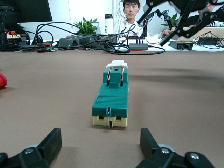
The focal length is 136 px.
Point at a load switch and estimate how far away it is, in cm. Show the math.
Pixel: (112, 99)
Opposite edges: (98, 92), (128, 94)
Span in pixels = sqrt((128 - 98)^2 + (94 - 92)^2) = 30 px
Physical span: about 4.3 cm
Depth = focal length * physical span / span in pixels = 136 * 4.3 / 30 = 19.5 cm
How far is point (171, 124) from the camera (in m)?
0.175
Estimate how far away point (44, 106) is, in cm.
22.3
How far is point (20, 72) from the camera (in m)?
0.392
